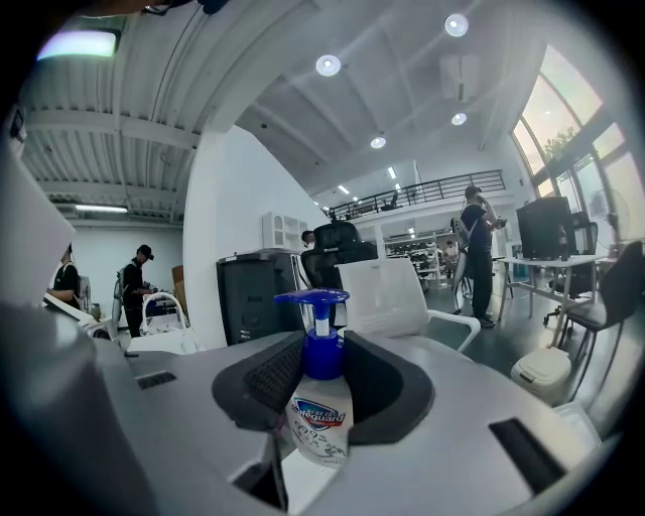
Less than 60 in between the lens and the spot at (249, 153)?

No.

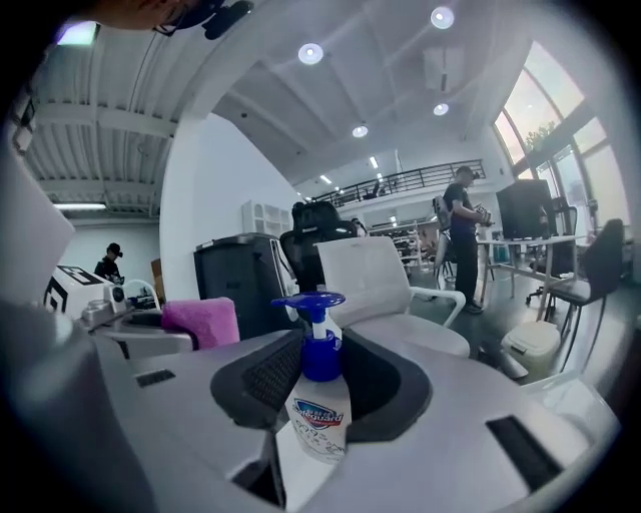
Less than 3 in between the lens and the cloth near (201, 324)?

No.

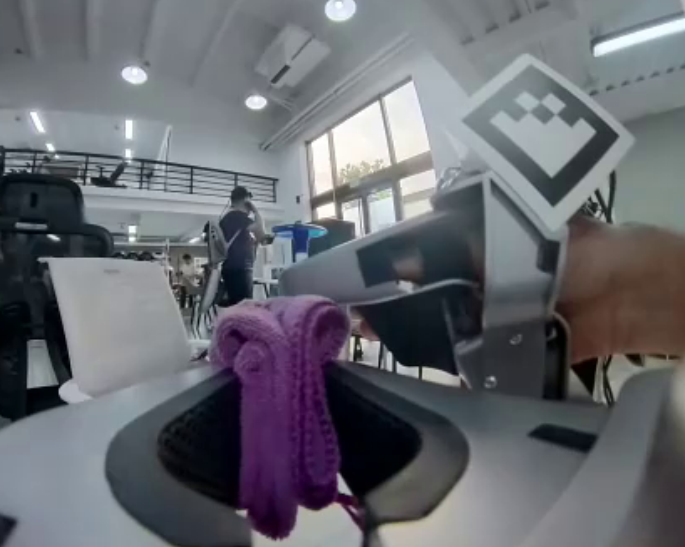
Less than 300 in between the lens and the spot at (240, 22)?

Yes.

